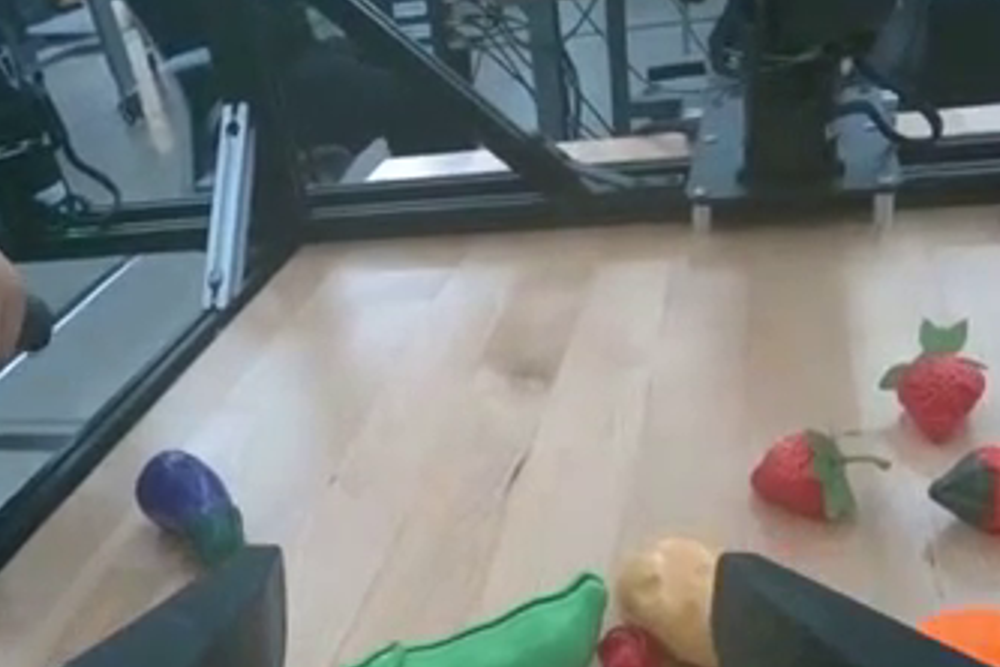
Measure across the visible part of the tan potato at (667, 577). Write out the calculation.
True size ≈ 3.8 cm
Edge pixels: (666, 646), (668, 538)
Size in pixels = √((668 - 666)² + (646 - 538)²) = 108 px
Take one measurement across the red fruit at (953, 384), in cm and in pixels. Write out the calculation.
True size ≈ 2.9 cm
Edge pixels: (916, 357), (973, 400)
Size in pixels = √((973 - 916)² + (400 - 357)²) = 71 px
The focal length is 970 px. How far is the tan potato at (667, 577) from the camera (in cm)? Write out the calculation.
Depth = focal length × true size / size in pixels = 970 × 3.8 / 108 = 34.1 cm
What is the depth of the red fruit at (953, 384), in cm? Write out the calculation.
Depth = focal length × true size / size in pixels = 970 × 2.9 / 71 = 39.6 cm
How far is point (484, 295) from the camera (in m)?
0.615
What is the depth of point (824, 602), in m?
0.091
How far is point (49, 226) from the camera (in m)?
0.824
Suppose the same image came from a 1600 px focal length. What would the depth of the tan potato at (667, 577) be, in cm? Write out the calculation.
Depth = focal length × true size / size in pixels = 1600 × 3.8 / 108 = 56.3 cm
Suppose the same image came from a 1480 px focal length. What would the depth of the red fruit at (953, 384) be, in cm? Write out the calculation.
Depth = focal length × true size / size in pixels = 1480 × 2.9 / 71 = 60.5 cm
